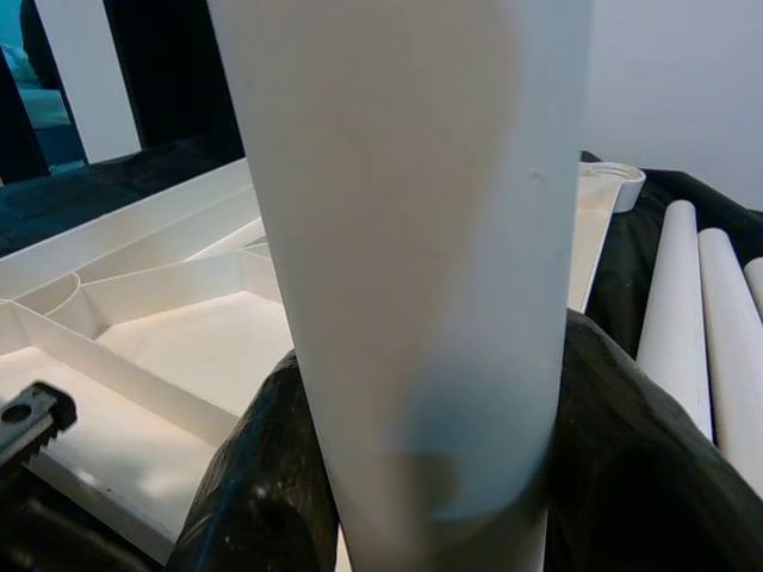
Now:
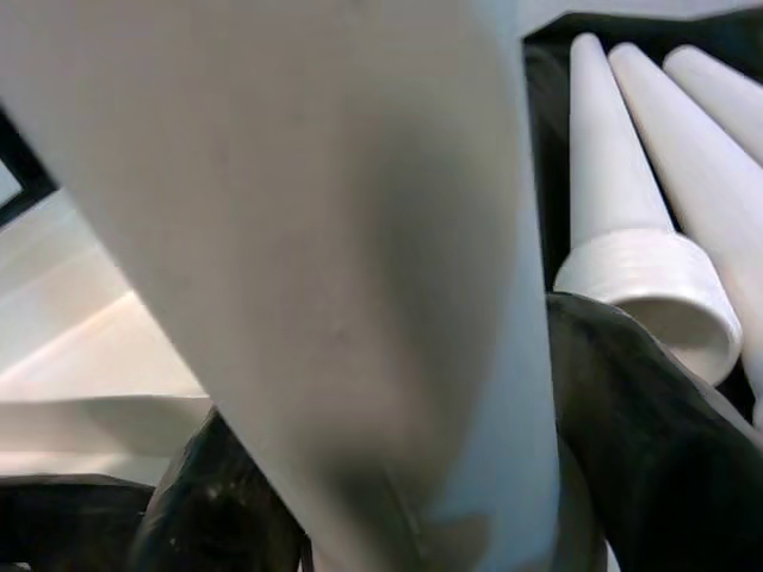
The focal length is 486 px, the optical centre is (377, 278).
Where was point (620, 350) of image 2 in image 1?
on the gripper
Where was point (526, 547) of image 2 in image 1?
out of view
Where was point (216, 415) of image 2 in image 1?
on the gripper
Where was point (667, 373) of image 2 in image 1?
on the gripper
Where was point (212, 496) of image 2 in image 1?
on the gripper
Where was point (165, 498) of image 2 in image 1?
on the gripper
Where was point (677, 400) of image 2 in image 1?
on the gripper
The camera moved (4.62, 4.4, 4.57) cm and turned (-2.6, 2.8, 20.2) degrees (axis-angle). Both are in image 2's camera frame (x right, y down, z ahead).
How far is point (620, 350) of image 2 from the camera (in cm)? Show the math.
Match in image 1: it moves with the camera, so can't triangulate
Depth ≈ 6.5 cm
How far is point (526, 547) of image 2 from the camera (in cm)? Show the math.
Match in image 1: out of view, so can't triangulate
Depth ≈ 6.2 cm
